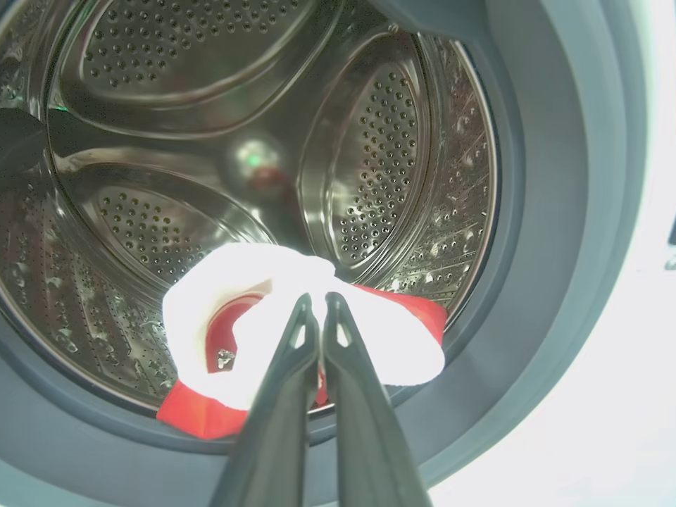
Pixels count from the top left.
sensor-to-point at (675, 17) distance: 12 cm
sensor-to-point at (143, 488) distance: 20 cm
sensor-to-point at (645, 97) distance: 13 cm
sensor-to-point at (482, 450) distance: 20 cm
